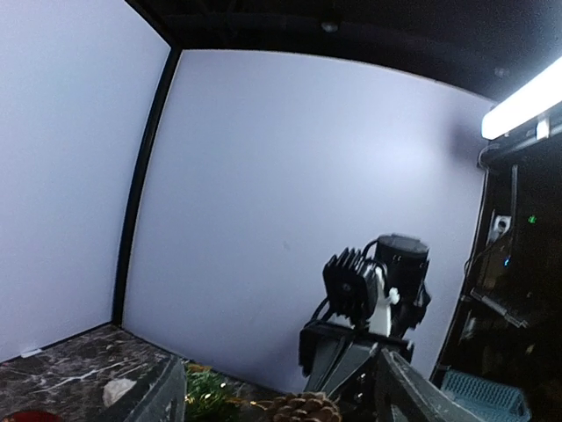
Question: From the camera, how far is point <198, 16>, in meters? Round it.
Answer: Measured from the camera, point <198, 16> is 2.42 meters away.

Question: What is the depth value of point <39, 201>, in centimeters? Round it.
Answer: The depth of point <39, 201> is 55 centimeters.

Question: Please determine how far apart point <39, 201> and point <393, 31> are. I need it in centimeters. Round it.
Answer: Straight-line distance, point <39, 201> to point <393, 31>: 268 centimeters.

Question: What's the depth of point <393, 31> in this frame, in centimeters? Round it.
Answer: The camera is separated from point <393, 31> by 211 centimeters.

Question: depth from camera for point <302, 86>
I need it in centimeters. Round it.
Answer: Seen from the camera, point <302, 86> lies at a depth of 80 centimeters.

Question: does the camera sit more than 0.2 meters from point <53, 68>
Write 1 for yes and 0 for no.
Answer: 1

